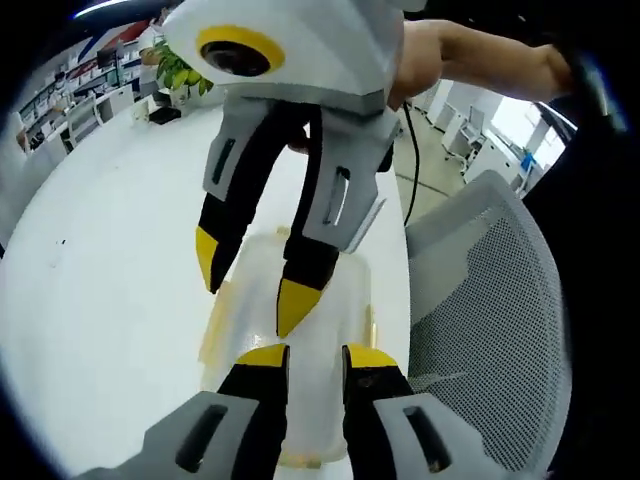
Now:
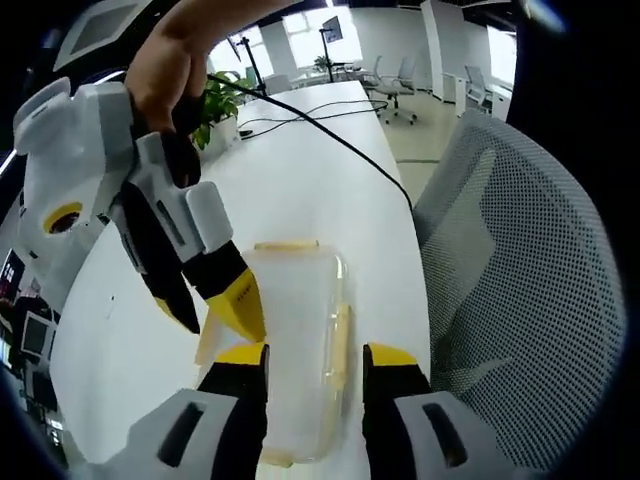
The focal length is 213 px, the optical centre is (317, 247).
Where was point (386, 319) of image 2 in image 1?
[378, 322]
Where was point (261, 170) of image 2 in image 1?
hidden
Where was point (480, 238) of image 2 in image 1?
[463, 273]
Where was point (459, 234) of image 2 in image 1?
[444, 263]
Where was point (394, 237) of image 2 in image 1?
[389, 249]
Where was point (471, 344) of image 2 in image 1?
[437, 355]
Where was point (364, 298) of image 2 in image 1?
[361, 299]
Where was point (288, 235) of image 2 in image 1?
[290, 217]
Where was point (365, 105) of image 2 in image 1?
hidden
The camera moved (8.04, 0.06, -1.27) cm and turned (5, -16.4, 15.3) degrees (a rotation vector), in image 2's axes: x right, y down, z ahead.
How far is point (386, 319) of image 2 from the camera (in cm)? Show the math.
Match in image 1: (378, 322)
Lens distortion: too large to triangulate
Depth: about 19.8 cm
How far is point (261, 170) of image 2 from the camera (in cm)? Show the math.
Match in image 1: hidden, so can't triangulate
Depth: about 45.4 cm
